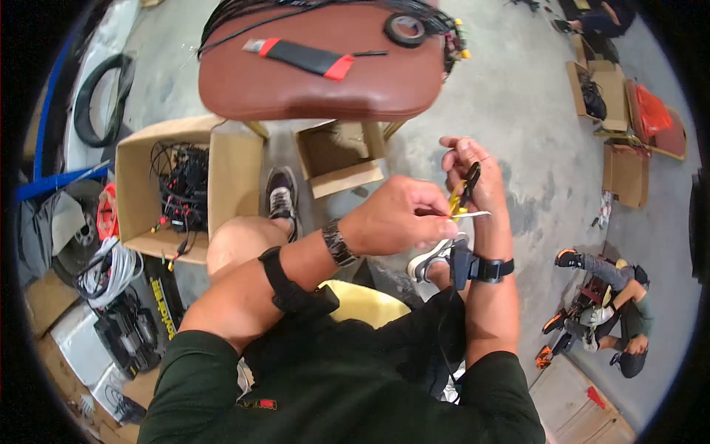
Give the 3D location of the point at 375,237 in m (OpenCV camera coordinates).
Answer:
(0.014, 0.011, 0.217)

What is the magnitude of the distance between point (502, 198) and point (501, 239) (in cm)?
6.0

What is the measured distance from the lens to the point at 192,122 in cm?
44.7

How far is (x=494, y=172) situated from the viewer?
27.4 cm

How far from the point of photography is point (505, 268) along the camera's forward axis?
11.36 inches

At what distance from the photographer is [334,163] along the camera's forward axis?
26.55 inches

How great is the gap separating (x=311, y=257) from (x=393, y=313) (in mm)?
391

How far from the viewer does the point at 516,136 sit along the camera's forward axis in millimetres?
751

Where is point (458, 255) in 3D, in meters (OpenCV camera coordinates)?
(0.147, 0.044, 0.317)

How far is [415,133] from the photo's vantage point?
732 mm

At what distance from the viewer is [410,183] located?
0.22 meters

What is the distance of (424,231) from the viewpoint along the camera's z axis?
0.22 meters

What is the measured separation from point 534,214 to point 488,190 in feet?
2.90

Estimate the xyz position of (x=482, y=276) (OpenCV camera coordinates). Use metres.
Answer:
(0.186, 0.077, 0.307)

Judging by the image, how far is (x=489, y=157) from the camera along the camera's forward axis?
0.927ft
